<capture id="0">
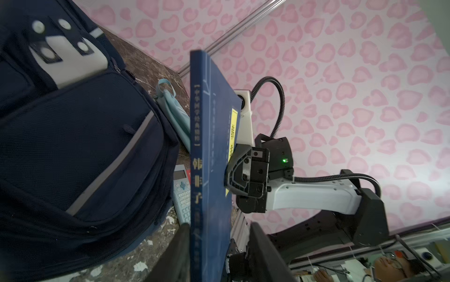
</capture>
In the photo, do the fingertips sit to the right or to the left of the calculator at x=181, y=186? right
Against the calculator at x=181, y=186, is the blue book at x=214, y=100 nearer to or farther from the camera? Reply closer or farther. closer
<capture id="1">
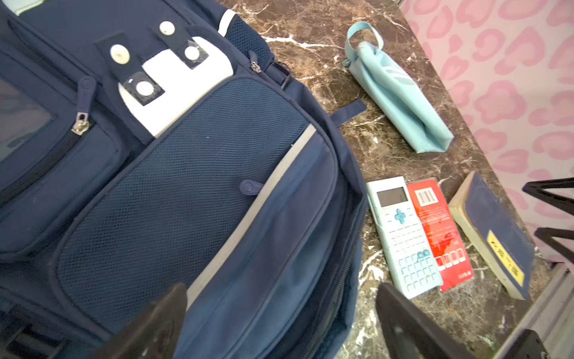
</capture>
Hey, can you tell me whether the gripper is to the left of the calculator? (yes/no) yes
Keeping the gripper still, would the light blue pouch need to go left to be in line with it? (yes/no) yes
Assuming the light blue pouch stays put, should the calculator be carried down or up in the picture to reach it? up
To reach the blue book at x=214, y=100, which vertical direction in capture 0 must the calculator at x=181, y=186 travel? up
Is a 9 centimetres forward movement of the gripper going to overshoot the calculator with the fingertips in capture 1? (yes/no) no
